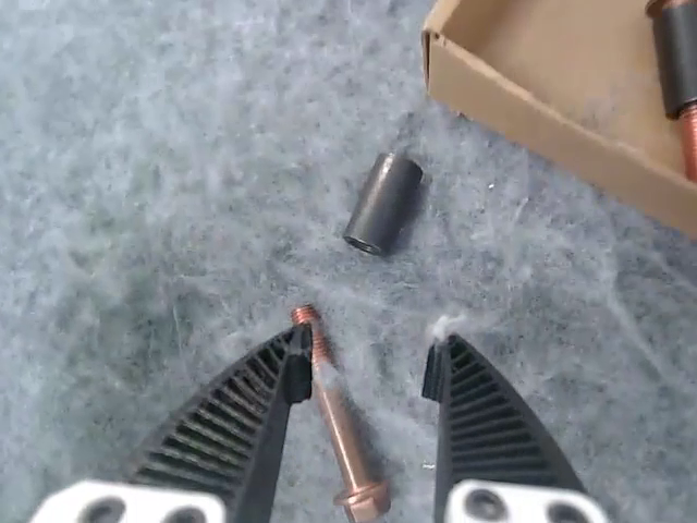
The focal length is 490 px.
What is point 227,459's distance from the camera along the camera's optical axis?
0.276ft

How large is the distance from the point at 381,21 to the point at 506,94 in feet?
0.271

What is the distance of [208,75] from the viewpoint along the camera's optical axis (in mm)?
216

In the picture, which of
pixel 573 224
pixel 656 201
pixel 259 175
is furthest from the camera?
pixel 259 175

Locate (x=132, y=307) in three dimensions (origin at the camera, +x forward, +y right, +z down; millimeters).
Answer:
(201, -92, 19)

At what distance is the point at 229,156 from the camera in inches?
8.12

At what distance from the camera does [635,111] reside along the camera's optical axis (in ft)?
0.577

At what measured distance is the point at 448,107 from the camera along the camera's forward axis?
190 millimetres

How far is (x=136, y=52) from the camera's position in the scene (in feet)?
0.741

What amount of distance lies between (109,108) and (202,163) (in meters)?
0.056

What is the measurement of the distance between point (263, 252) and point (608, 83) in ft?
0.471

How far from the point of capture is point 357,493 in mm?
166

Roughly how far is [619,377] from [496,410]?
0.090 metres

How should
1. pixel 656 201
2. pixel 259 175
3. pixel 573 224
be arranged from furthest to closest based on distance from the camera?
pixel 259 175, pixel 573 224, pixel 656 201

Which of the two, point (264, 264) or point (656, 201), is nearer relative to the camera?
point (656, 201)

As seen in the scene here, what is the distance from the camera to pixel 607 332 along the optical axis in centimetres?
16.7

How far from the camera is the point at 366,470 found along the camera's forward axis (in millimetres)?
169

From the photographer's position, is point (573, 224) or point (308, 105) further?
point (308, 105)

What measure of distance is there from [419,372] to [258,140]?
0.114 m

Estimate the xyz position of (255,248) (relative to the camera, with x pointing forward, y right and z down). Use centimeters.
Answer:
(19.6, -4.1, -0.5)

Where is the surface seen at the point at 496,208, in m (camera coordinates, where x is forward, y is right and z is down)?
(0.181, 0.051, -0.020)

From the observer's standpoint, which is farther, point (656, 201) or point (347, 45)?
point (347, 45)

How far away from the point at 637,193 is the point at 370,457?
0.125 meters
